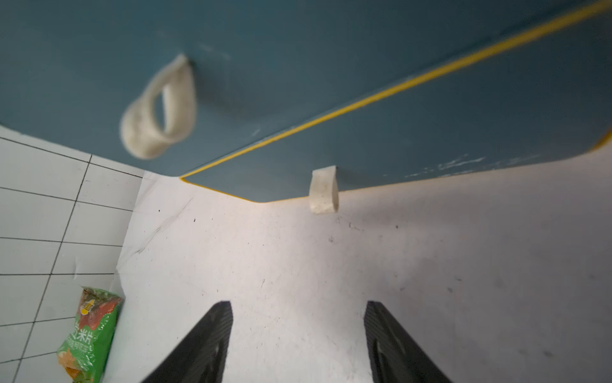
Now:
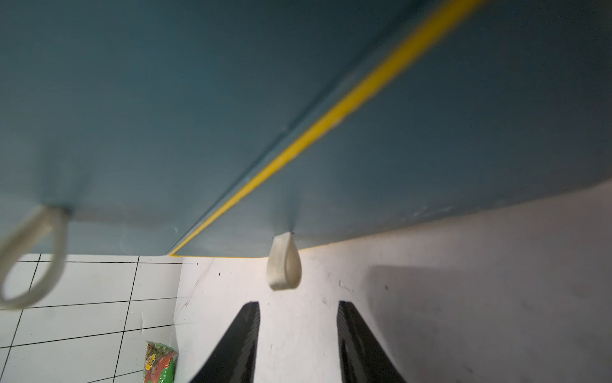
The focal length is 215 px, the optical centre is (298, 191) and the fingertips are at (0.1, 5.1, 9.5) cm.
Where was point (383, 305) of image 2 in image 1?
[393, 241]
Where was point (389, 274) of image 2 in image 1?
[402, 216]
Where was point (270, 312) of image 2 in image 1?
[265, 252]
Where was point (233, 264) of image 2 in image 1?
[217, 210]
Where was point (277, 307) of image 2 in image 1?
[274, 247]
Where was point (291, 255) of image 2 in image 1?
[335, 185]
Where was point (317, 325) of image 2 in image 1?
[322, 260]
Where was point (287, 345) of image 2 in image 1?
[284, 278]
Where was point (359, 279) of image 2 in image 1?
[370, 221]
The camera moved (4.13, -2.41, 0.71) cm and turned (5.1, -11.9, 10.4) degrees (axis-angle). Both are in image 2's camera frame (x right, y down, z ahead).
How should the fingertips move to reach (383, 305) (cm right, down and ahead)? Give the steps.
Match in image 1: (393, 241)
Lens distortion: small
Without the rotation = (393, 241) rotated by (-5.1, 11.9, -10.4) degrees = (467, 244)
Shift in x = 467 − 383 = 84 px
Pixels from centre = 467 − 298 = 169 px
Depth = (focal length × move right − pixels from centre × move ahead) / shift = (215 × 4.13 − 169 × 0.71) / 84 = (887.95 − 119.99) / 84 = 767.96 / 84 = 9.1 cm
Right of the camera ≈ 3.6 cm
Down from the camera ≈ 4.5 cm
Offset = (right, down, depth) − fingertips = (3.6, 4.5, 9.1) − (0.1, 5.1, 9.5) = (3.5, -0.6, -0.4) cm
Is that point where the fingertips would close? maybe
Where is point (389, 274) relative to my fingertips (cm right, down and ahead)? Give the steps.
Match in image 1: (402, 216)
Lens distortion: small
Without the rotation = (402, 216) rotated by (-5.1, 11.9, -10.4) degrees = (471, 214)
Shift in x = 471 − 389 = 82 px
Pixels from centre = 471 − 298 = 173 px
Depth = (focal length × move right − pixels from centre × move ahead) / shift = (215 × 4.13 − 173 × 0.71) / 82 = (887.95 − 122.83) / 82 = 765.12 / 82 = 9.3 cm
Right of the camera ≈ 4.0 cm
Down from the camera ≈ 3.4 cm
Offset = (right, down, depth) − fingertips = (4.0, 3.4, 9.3) − (0.1, 5.1, 9.5) = (3.9, -1.7, -0.2) cm
Is that point where the fingertips would close? maybe
